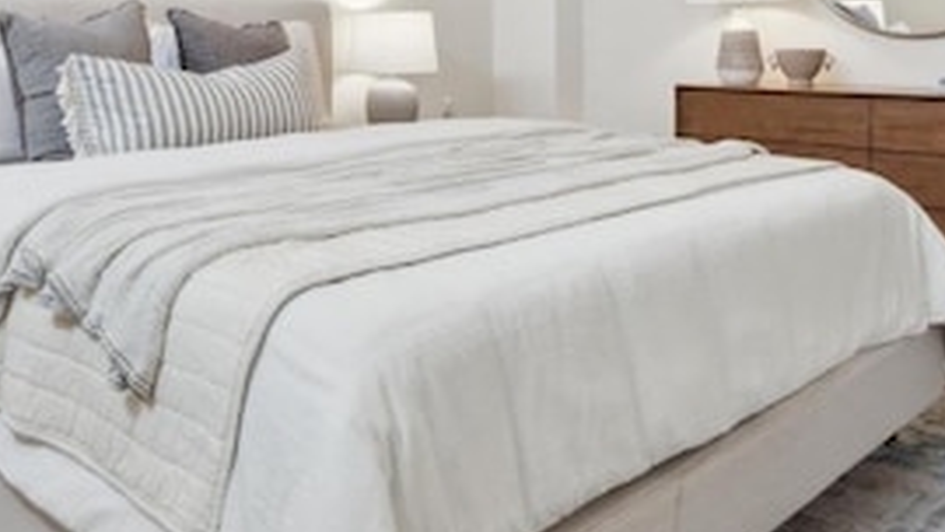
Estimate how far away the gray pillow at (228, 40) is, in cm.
312.9
